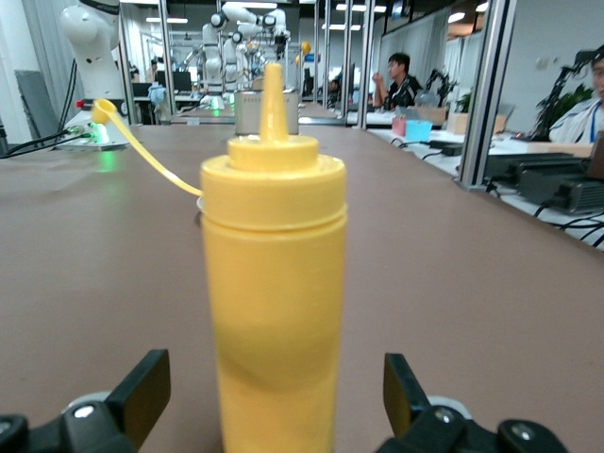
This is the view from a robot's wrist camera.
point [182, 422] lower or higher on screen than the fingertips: lower
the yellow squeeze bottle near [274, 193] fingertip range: 3.2 in
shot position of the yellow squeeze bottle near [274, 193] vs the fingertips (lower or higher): higher
